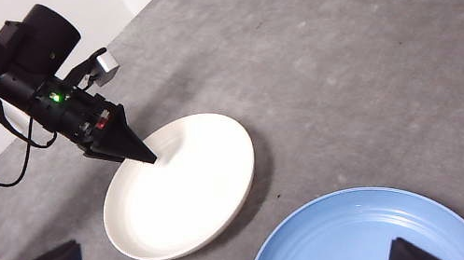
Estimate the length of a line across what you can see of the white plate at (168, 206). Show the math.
True size ≈ 19.3 cm
Edges: (118, 249), (242, 126)
Size in pixels = √((242 - 118)² + (249 - 126)²) = 175 px
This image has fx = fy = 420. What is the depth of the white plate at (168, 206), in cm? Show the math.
Depth = focal length × true size / size in pixels = 420 × 19.3 / 175 = 46.3 cm
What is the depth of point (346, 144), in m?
0.45
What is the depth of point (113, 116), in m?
0.47
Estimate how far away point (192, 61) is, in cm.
67.6
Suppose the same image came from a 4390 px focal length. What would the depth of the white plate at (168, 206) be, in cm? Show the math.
Depth = focal length × true size / size in pixels = 4390 × 19.3 / 175 = 484.2 cm
